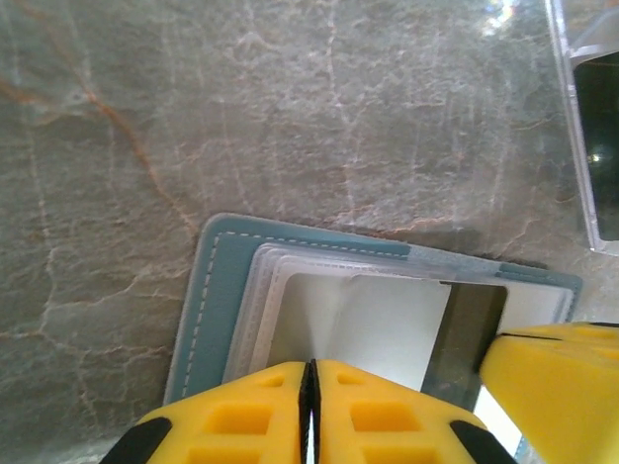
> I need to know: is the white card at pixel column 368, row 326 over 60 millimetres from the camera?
Yes.
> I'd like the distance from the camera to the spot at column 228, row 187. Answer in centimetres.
8.0 centimetres.
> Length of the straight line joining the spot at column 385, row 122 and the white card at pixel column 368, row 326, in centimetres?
5.6 centimetres.
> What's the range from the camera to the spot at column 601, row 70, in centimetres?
11.9 centimetres.
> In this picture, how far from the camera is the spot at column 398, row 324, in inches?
4.6 inches.
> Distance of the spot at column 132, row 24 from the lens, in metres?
0.063 metres.
